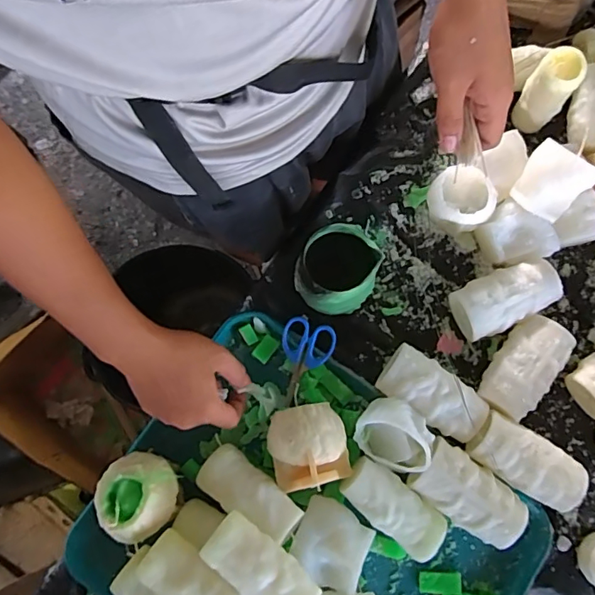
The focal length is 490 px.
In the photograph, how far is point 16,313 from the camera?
1294 millimetres

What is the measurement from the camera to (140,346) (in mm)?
450

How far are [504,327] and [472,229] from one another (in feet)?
0.413

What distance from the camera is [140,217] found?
1.356 meters

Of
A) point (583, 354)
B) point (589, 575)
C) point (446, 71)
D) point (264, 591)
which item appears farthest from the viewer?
point (583, 354)

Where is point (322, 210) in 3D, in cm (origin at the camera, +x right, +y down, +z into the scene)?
(3.4, -11.1, 61.6)

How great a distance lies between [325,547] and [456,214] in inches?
15.00

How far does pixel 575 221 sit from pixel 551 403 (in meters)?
0.218

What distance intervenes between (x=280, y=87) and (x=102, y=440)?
1.031 meters

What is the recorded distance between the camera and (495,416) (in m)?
0.522

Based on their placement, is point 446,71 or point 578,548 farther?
point 578,548

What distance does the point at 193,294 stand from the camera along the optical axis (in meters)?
1.221

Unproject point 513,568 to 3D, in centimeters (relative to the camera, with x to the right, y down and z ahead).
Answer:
(24.1, 30.2, 52.7)

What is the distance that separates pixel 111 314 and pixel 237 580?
0.264 m

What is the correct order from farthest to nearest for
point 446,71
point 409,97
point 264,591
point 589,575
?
point 409,97
point 589,575
point 264,591
point 446,71

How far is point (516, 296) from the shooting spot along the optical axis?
54.1 centimetres

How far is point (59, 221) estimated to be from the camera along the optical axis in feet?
1.363

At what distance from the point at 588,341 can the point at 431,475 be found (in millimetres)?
262

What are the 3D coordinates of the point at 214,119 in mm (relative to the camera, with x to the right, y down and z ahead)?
(-65, -142, 392)

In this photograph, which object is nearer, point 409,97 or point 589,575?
point 589,575

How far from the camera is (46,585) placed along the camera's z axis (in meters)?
0.553

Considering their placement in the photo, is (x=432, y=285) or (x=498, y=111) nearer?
(x=498, y=111)

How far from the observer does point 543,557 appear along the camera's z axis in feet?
1.701
